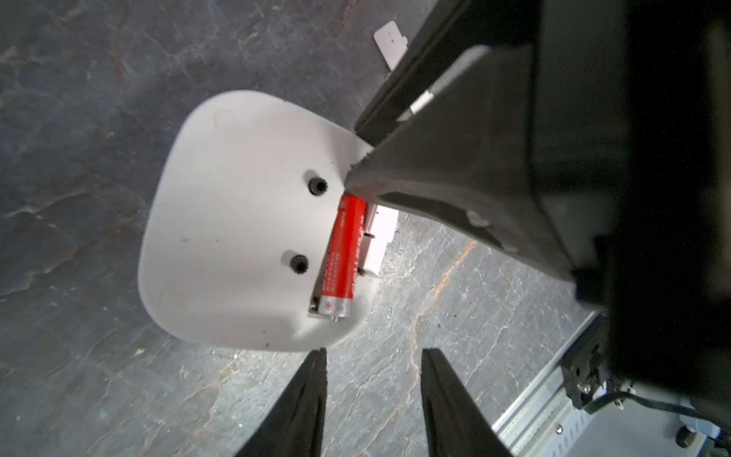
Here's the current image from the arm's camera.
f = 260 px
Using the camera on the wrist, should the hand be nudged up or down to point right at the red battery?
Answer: up
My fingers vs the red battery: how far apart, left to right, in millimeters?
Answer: 11 mm to the left
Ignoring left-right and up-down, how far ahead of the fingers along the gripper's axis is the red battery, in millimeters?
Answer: 23 mm
